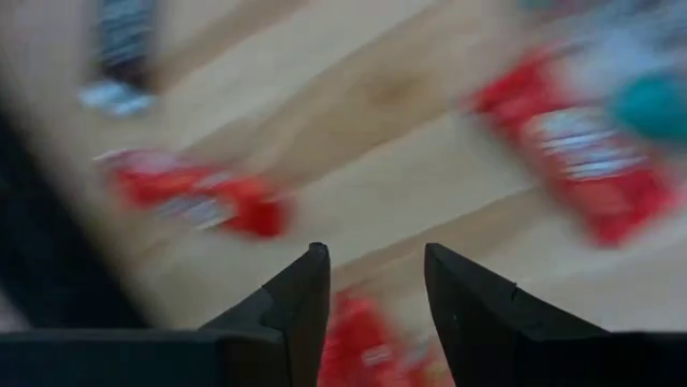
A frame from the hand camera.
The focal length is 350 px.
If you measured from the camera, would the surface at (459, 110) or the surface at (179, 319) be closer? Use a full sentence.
Of the two, the surface at (459, 110) and the surface at (179, 319), the one nearest the camera is the surface at (459, 110).
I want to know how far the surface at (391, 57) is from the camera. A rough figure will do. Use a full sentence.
From the lens, the surface at (391, 57) is about 14 centimeters away.
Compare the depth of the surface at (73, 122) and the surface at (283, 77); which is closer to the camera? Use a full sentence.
Between the surface at (73, 122) and the surface at (283, 77), the one closer to the camera is the surface at (283, 77).
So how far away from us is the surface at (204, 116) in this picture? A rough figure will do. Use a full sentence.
The distance from the camera to the surface at (204, 116) is 17 centimeters.
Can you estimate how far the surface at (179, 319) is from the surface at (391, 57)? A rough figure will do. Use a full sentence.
The surface at (391, 57) and the surface at (179, 319) are 19 centimeters apart.
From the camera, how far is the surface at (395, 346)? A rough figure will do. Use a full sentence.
Looking through the camera, the surface at (395, 346) is about 17 centimeters away.
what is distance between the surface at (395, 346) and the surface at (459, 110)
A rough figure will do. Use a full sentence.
The distance from the surface at (395, 346) to the surface at (459, 110) is 12 centimeters.
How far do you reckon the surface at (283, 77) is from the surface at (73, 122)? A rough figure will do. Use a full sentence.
The distance separating the surface at (283, 77) and the surface at (73, 122) is roughly 12 centimeters.
